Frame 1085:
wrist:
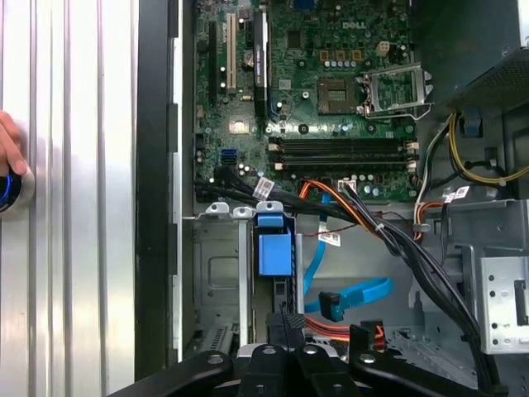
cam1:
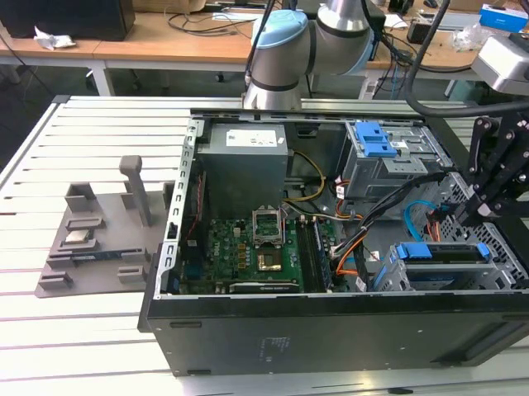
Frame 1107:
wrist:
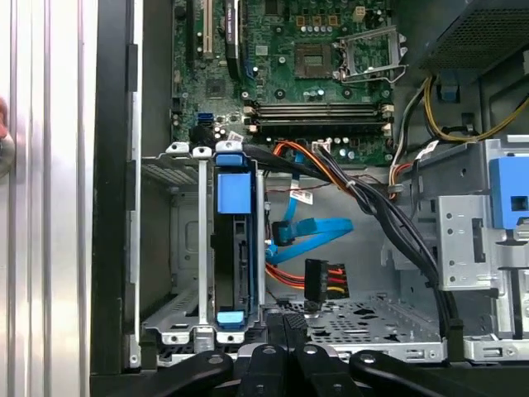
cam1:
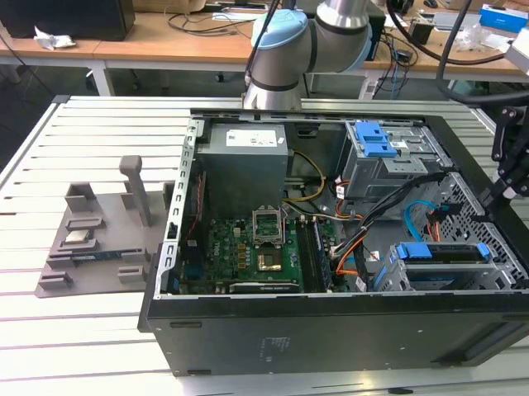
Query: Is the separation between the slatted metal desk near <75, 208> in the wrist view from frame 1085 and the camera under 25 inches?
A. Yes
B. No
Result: A.
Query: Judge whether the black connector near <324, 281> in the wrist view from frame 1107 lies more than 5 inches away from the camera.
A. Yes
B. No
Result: A.
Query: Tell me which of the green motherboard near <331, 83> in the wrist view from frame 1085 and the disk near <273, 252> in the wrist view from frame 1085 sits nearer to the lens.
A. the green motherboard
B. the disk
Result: B.
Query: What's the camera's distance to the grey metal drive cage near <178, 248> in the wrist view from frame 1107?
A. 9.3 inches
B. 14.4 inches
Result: B.
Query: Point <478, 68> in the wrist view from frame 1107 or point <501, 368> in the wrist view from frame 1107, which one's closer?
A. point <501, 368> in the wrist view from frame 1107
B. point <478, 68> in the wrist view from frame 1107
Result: A.
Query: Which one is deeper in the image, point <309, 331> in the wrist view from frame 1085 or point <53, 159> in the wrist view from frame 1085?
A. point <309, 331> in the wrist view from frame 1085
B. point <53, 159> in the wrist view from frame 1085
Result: B.
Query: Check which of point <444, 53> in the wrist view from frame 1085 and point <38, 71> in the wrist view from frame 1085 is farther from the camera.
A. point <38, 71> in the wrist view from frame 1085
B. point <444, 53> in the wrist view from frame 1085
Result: A.
